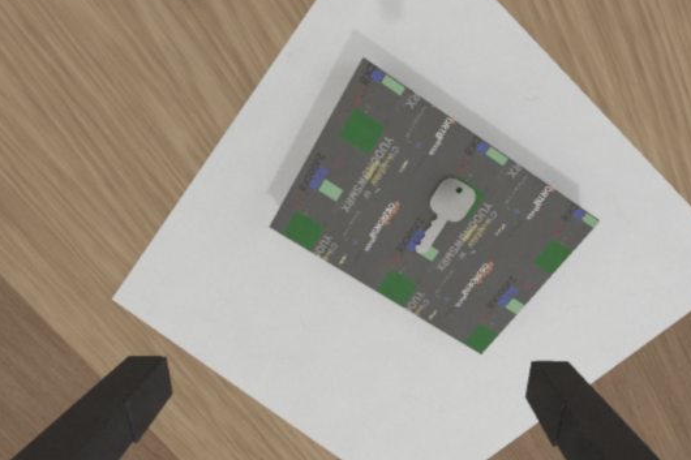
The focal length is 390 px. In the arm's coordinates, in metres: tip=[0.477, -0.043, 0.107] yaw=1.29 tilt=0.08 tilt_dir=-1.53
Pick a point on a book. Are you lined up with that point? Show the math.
Book: at (390, 211)
Where the gripper would land: (379, 223)
Offset right in the picture ≈ 0.007 m
Offset up in the picture ≈ 0.008 m
Picture right, in the arm's axes = (cos(yaw), sin(yaw)) = (cos(1.29), sin(1.29)) = (0.277, 0.961)
Picture up, in the arm's axes = (-sin(yaw), cos(yaw)) = (-0.961, 0.277)
Move = offset right · picture right + offset up · picture up = 0.007 · (0.277, 0.961) + 0.008 · (-0.961, 0.277) = (-0.006, 0.009) m
Goal = tip + move = (0.477, -0.043) + (-0.006, 0.009) = (0.471, -0.034) m
Length of the move = √((-0.006)² + 0.009²) = 0.011 m
Lined up (within 0.02 m)? 0.011 < 0.02, so yes
